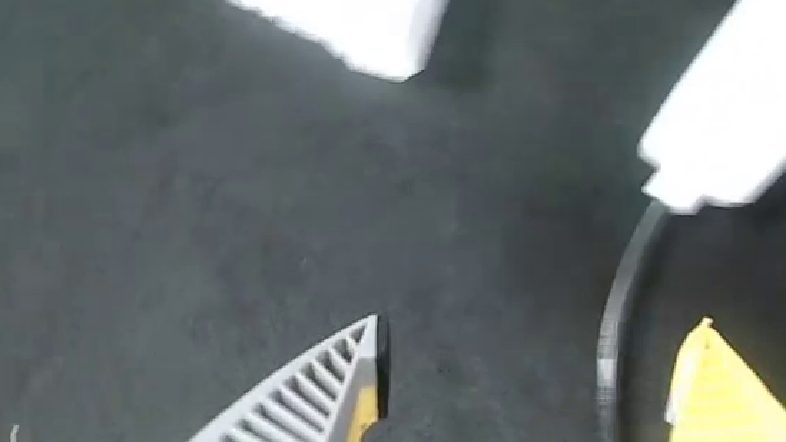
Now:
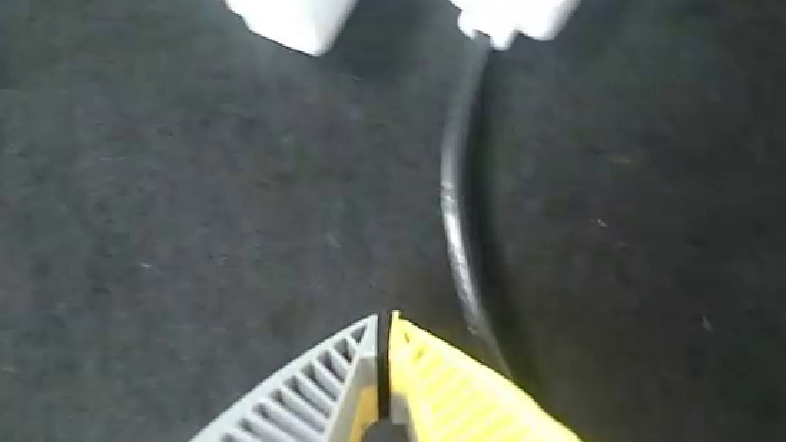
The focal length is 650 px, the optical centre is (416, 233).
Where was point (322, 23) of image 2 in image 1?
[414, 54]
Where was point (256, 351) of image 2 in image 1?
[393, 326]
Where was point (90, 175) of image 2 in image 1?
[241, 198]
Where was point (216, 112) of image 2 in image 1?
[333, 134]
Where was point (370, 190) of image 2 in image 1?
[468, 188]
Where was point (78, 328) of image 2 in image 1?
[252, 320]
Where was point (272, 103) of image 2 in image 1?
[378, 122]
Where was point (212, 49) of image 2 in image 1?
[321, 80]
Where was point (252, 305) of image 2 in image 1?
[385, 291]
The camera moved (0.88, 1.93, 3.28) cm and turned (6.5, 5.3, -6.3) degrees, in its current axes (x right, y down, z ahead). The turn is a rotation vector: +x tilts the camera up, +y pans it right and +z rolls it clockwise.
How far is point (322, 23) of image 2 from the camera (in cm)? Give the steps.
In image 1: (414, 54)
Lens distortion: small
With the camera's turn undone = (414, 54) rotated by (-6.5, -5.3, 6.3) degrees = (370, 128)
Parallax in y = 128 - 23 = 105 px
Pixels from centre = 128 - 233 = -105 px
Depth = (focal length × move down - pixels from centre × move ahead) / parallax = (650 × 1.93 - (-105) × 3.28) / 105 = (1254.5 - (-344.4)) / 105 = 1598.9 / 105 = 15.2 cm
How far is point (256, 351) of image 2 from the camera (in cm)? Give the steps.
In image 1: (393, 326)
Lens distortion: small
With the camera's turn undone = (393, 326) rotated by (-6.5, -5.3, 6.3) degrees = (317, 397)
Parallax in x = 317 - 256 = 61 px
Pixels from centre = 317 - 416 = -99 px
Depth = (focal length × move right - pixels from centre × move ahead) / parallax = (650 × 0.88 - (-99) × 3.28) / 61 = (572 - (-324.72)) / 61 = 896.72 / 61 = 14.7 cm
